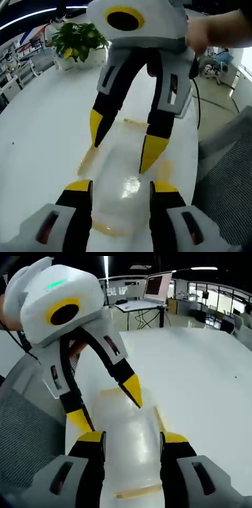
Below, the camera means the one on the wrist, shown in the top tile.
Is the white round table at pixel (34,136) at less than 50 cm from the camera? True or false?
True
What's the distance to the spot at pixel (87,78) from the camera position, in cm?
49.9 cm
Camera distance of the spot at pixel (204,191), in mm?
169 mm
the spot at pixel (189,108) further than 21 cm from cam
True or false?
True
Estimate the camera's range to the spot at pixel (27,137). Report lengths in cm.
29.0 cm
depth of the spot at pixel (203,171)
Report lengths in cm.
20.9 cm
